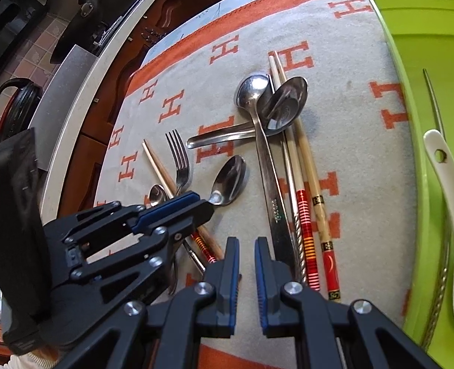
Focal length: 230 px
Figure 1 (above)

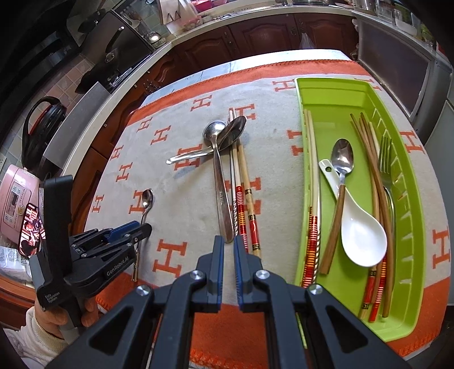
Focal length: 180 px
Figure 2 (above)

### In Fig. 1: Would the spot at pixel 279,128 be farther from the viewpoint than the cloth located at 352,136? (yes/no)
yes

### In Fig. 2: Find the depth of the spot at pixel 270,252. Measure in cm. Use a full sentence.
The range from the camera to the spot at pixel 270,252 is 15.8cm.

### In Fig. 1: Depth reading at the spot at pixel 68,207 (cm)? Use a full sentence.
Relative to the camera, the spot at pixel 68,207 sits at a depth of 41.4cm.

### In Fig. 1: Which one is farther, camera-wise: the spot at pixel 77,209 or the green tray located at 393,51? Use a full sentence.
Of the spot at pixel 77,209 and the green tray located at 393,51, the one with the larger depth is the spot at pixel 77,209.

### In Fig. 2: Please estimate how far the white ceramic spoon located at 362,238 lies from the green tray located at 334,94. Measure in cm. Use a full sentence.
The vector from the white ceramic spoon located at 362,238 to the green tray located at 334,94 has a length of 20.2cm.

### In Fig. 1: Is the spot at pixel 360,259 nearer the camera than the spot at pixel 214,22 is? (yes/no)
yes

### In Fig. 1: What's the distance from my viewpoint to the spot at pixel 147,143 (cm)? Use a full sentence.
The camera sees the spot at pixel 147,143 at a depth of 30.6cm.

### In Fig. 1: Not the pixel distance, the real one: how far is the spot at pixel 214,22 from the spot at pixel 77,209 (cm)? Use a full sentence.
The direct distance between the spot at pixel 214,22 and the spot at pixel 77,209 works out to 47.7cm.

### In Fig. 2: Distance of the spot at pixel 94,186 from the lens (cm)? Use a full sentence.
Measured from the camera, the spot at pixel 94,186 is 42.7cm away.

